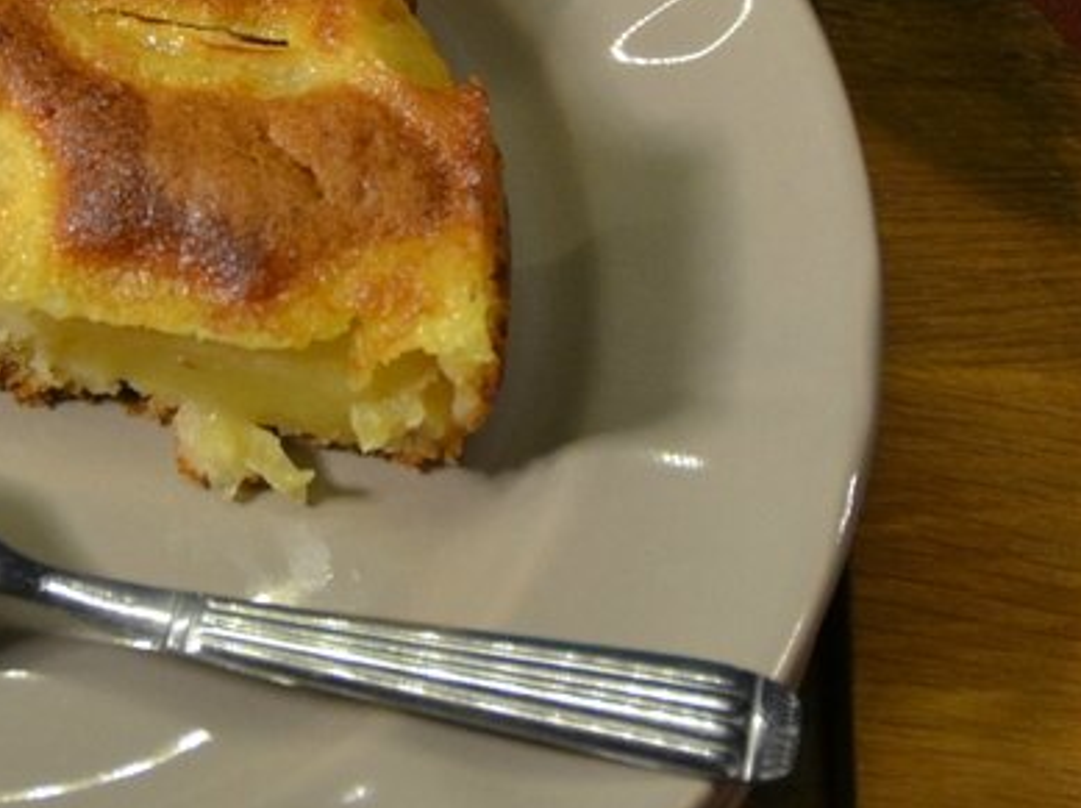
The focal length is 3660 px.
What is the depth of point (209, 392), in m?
0.453
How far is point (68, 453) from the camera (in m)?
0.455
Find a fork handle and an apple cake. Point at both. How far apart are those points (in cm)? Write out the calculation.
Fork handle: pixel (479, 676), depth ≈ 41.5 cm
Apple cake: pixel (59, 148), depth ≈ 45.0 cm
Gap across the image ≈ 7.6 cm
Depth gap = 45.0 - 41.5 = 3.5 cm
Straight-line distance = sqrt(gap across the image^2 + depth gap^2) = sqrt(7.6^2 + 3.5^2) = 8.4 cm
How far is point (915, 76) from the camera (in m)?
0.505
